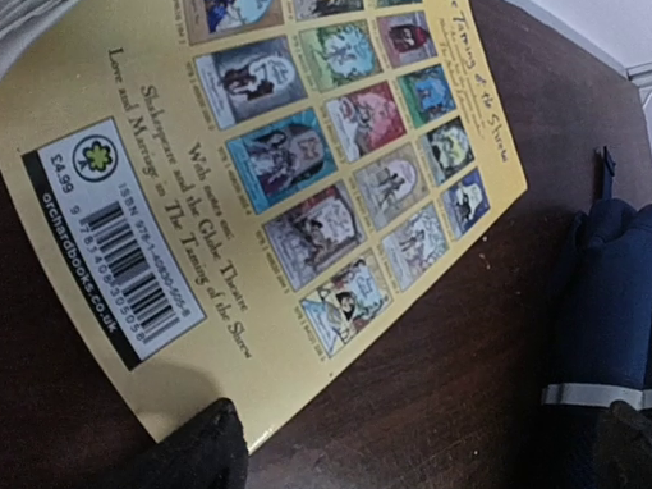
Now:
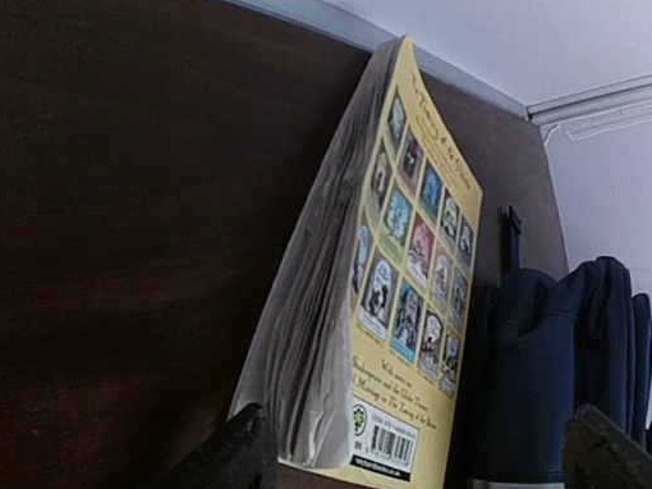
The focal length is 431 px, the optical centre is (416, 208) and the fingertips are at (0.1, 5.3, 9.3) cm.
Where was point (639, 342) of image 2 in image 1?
out of view
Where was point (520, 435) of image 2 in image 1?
[601, 337]
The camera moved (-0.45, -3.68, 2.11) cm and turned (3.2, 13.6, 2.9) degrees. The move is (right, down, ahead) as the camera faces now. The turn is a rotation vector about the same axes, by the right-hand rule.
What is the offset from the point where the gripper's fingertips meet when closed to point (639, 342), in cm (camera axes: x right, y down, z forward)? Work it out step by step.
In image 1: out of view, so can't triangulate
Depth ≈ 22.0 cm
Right of the camera ≈ 13.0 cm
Down from the camera ≈ 7.8 cm
From the fingertips = (right, down, depth) − fingertips = (13.0, 7.8, 22.0) − (0.1, 5.3, 9.3) = (12.9, 2.5, 12.7) cm
Between the fingers? no
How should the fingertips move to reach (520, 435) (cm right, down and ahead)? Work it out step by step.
In image 1: (601, 337)
Lens distortion: too large to triangulate
Depth ≈ 17.8 cm
Right of the camera ≈ 4.9 cm
Down from the camera ≈ 10.6 cm
From the fingertips = (right, down, depth) − fingertips = (4.9, 10.6, 17.8) − (0.1, 5.3, 9.3) = (4.8, 5.3, 8.5) cm
Between the fingers? no
